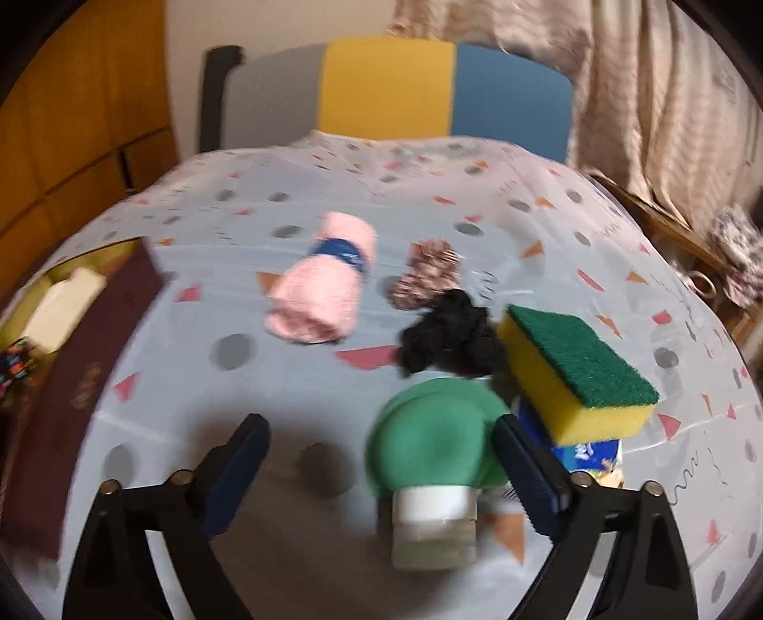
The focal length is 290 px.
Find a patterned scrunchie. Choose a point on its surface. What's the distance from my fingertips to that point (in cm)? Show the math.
Where the fingertips would meet: pixel (381, 413), depth: about 12.9 cm
Patterned scrunchie: pixel (429, 272), depth: about 21.0 cm
Forward = object depth - fingertip depth = 21.0 - 12.9 = 8.1 cm
Right of the fingertips: about 3.6 cm
Down from the fingertips: about -8.1 cm
Total distance = sqrt(forward^2 + right^2 + down^2) = sqrt(8.1^2 + 3.6^2 + (-8.1)^2) = 12.0 cm
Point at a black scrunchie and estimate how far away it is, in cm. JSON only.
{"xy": [453, 339], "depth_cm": 15.4}
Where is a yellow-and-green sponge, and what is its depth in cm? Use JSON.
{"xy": [577, 377], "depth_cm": 10.8}
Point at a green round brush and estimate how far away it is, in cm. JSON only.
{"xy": [429, 444], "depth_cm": 11.0}
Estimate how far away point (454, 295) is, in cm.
17.5
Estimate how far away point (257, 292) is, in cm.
21.6
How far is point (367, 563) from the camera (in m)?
0.100
